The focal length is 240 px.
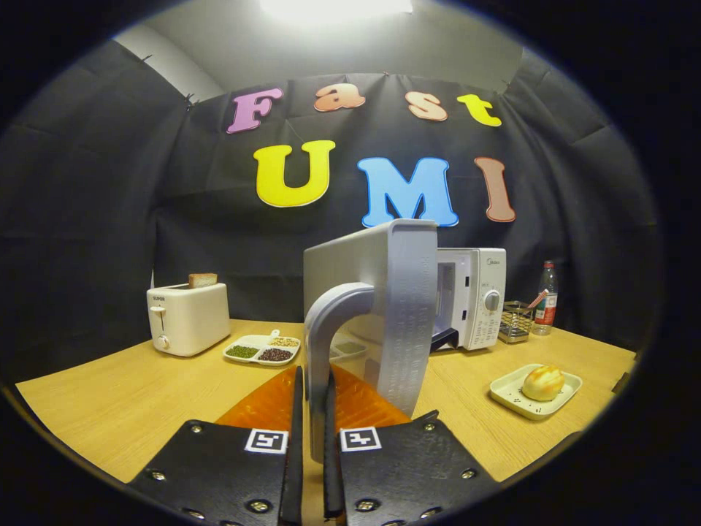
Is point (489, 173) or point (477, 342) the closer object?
point (477, 342)

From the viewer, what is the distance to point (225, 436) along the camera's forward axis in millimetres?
50

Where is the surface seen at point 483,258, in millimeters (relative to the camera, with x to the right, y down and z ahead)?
(252, -13, 403)

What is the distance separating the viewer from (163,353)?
37.1cm

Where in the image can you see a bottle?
[548,302]

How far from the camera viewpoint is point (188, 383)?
27.6 centimetres

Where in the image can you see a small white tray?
(515, 398)

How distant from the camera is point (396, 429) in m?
0.063

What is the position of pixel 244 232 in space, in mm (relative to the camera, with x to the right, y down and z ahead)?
(-369, -126, 776)

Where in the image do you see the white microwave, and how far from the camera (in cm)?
(473, 296), 41.1 cm

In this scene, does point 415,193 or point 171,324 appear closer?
point 171,324

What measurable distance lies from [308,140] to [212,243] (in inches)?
23.18

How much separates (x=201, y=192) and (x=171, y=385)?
811 mm

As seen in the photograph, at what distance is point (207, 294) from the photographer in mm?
463

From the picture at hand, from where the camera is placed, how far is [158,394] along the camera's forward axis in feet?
0.730

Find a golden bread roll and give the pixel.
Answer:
(543, 382)

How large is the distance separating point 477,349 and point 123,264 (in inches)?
43.76

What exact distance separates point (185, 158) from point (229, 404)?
1.086 m

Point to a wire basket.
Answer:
[515,321]

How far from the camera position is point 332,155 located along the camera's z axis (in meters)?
0.810

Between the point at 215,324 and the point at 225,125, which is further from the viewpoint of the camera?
the point at 225,125

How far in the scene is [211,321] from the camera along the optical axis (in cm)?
46.8

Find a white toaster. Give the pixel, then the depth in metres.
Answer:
(188, 318), 0.391 metres
